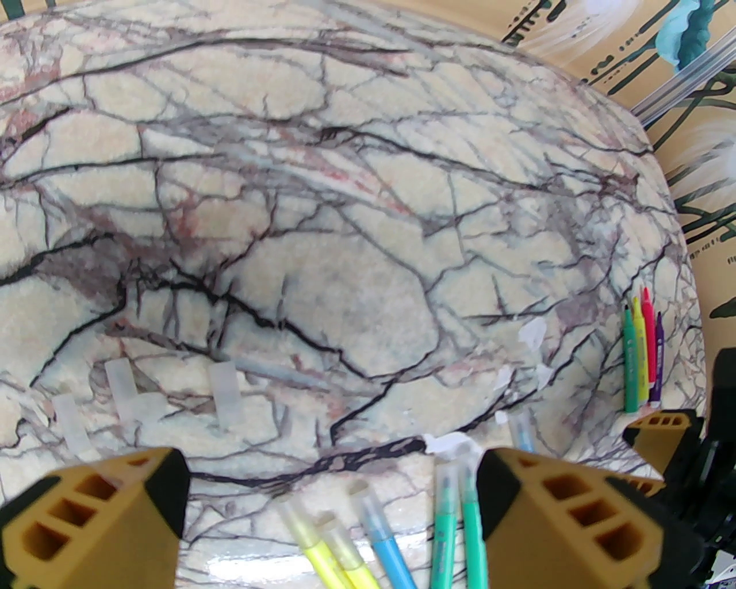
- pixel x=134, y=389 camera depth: 7 in
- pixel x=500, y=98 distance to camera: 14 in
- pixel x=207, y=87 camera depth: 10 in
